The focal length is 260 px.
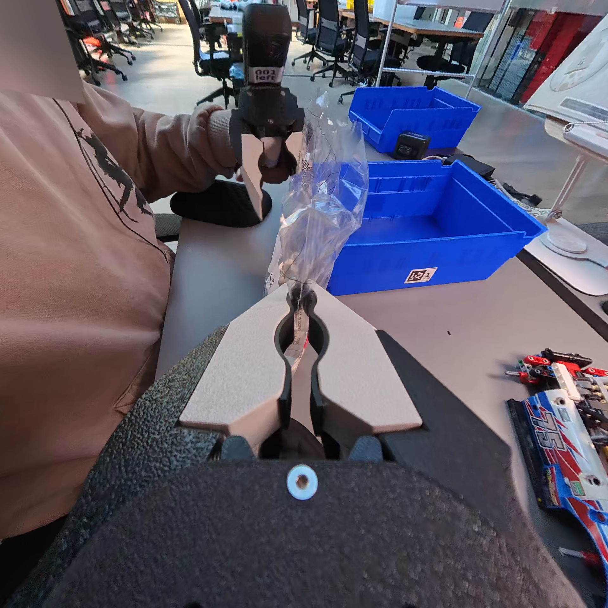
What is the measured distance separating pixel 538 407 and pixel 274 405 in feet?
1.053

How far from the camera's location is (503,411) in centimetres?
28.0

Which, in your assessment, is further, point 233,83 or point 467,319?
point 233,83

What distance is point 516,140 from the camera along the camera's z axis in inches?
112.06

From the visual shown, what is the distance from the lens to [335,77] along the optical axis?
423.8 cm

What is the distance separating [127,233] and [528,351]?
0.513 m

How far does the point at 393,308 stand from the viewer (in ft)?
1.195

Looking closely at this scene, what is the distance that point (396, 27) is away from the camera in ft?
8.626

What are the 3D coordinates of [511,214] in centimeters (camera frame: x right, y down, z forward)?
(30.0, -12.9, 36.8)

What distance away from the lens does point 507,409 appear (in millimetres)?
282

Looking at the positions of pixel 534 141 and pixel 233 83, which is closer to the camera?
pixel 233 83

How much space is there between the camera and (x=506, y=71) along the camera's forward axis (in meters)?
3.897

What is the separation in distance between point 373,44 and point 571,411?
4.817 meters

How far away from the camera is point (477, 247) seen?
0.330 m

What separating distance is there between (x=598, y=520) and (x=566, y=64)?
0.654m

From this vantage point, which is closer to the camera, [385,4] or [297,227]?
[297,227]

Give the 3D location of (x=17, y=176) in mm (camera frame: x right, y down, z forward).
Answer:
(-214, -95, 191)
